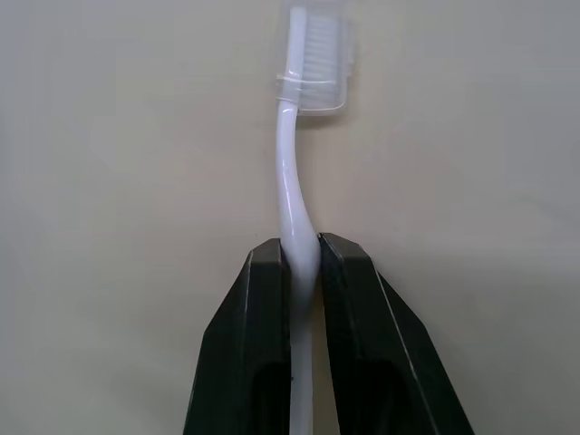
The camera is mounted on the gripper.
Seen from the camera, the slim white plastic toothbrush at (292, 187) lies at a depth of 95 mm.
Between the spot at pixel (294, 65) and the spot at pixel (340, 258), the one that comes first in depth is the spot at pixel (340, 258).
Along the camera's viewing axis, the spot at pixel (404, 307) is 67 mm out.
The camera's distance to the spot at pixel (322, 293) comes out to 88 mm.
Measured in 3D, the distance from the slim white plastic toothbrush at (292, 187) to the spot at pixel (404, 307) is 43 mm.
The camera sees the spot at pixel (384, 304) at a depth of 66 mm.
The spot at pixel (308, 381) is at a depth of 87 mm.
